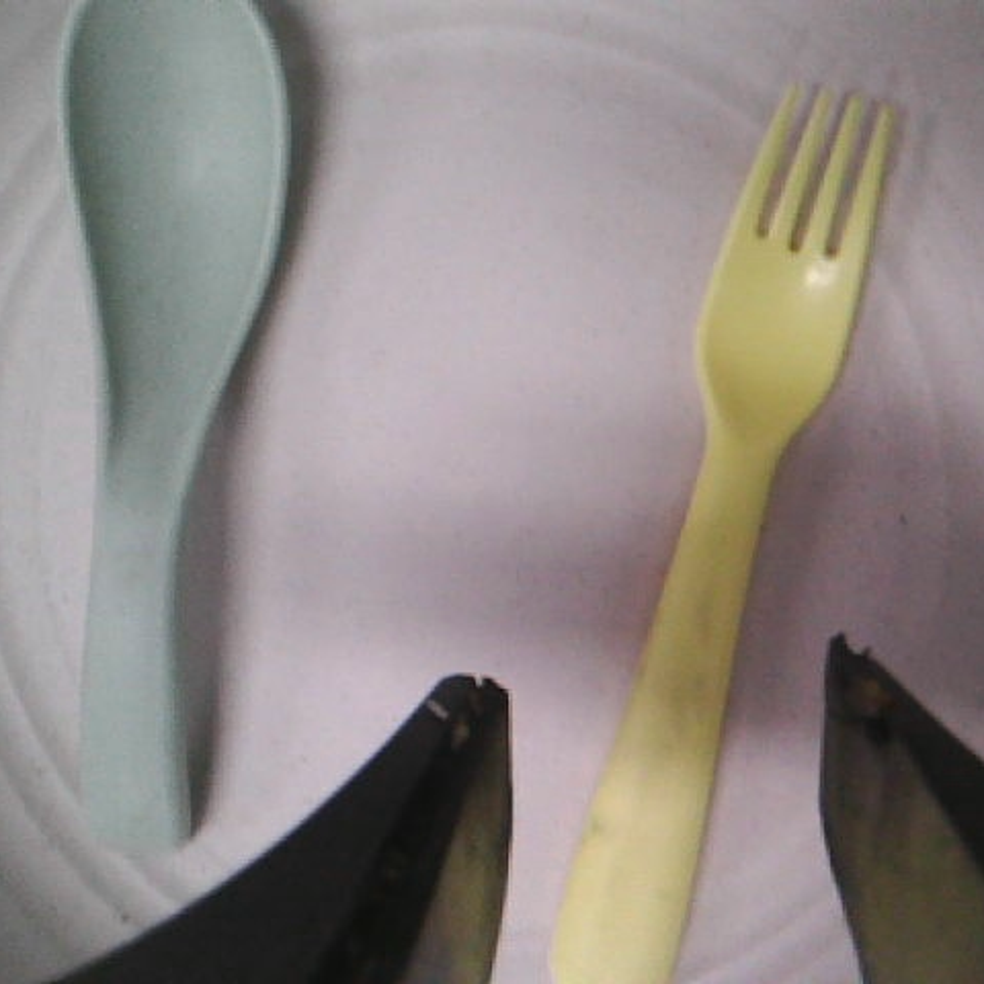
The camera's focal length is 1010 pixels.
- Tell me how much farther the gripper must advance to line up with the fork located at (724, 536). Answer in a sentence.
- Moving straight along its axis, the tool tip reaches the level of the fork located at (724, 536) after 60 millimeters.
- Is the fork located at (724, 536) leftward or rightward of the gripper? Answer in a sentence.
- The side of the gripper that the fork located at (724, 536) is on is the right.
